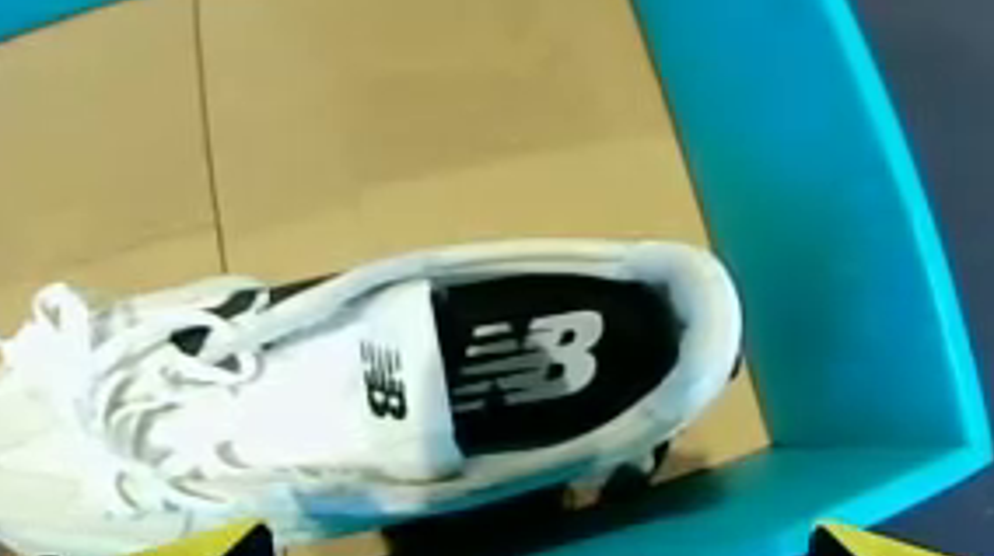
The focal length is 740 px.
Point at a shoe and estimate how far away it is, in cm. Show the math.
Location: (435, 382)
Edge pixels: (335, 277), (360, 527)
Size in pixels = sqrt((360 - 335)^2 + (527 - 277)^2) = 251 px
Real size ≈ 6.8 cm
Distance = focal length * real size / size in pixels = 740 * 6.8 / 251 = 20.0 cm
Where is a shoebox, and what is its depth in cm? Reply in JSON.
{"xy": [397, 71], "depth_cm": 32.2}
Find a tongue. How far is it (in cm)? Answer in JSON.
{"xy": [348, 400], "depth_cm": 19.0}
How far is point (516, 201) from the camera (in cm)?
31.7
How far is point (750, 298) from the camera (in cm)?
30.0
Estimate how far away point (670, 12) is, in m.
0.309
